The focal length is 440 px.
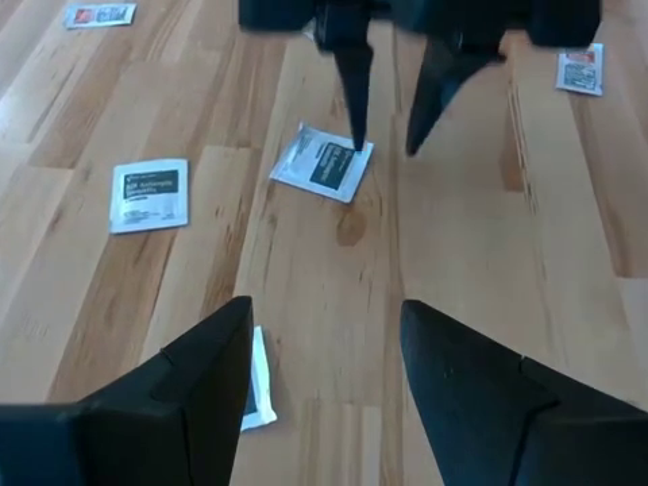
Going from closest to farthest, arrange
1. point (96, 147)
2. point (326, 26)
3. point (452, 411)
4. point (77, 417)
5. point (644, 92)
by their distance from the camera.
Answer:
point (77, 417) → point (452, 411) → point (326, 26) → point (96, 147) → point (644, 92)

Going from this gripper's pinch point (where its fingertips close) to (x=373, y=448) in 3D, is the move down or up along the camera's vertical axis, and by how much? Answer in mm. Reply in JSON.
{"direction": "down", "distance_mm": 81}

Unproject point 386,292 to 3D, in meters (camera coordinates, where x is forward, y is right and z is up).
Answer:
(0.258, 0.036, -0.029)

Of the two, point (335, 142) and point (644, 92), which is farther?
point (644, 92)

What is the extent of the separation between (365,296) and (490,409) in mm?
186

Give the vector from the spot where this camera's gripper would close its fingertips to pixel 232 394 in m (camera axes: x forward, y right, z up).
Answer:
(-0.029, -0.020, -0.009)

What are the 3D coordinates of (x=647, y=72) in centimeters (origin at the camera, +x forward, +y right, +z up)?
(35.8, 25.3, 13.4)

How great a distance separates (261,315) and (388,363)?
0.075 meters

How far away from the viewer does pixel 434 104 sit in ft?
0.874

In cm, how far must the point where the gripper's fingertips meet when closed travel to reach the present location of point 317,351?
13.5

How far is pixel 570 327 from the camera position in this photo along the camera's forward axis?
0.249 meters

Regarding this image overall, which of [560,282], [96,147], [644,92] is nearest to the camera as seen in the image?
[560,282]

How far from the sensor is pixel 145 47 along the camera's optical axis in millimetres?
371

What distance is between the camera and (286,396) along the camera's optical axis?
226 mm

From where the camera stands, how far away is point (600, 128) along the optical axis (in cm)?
32.7

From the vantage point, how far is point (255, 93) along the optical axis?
0.342m

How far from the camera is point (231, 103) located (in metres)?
0.336

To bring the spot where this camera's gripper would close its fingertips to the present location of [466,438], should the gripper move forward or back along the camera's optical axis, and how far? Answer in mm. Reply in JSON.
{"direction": "back", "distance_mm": 32}

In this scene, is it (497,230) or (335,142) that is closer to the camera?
(497,230)

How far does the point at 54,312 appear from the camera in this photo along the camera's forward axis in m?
0.245

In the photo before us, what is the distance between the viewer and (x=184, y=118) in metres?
0.327

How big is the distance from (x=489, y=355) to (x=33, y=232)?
0.967 ft

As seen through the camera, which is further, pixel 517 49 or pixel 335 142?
pixel 517 49

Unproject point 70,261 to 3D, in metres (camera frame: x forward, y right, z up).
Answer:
(0.263, -0.159, -0.011)

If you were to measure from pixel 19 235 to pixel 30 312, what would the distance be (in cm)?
5.9

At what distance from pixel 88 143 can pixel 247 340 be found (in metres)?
0.289

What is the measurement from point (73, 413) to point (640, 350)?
28.6 centimetres
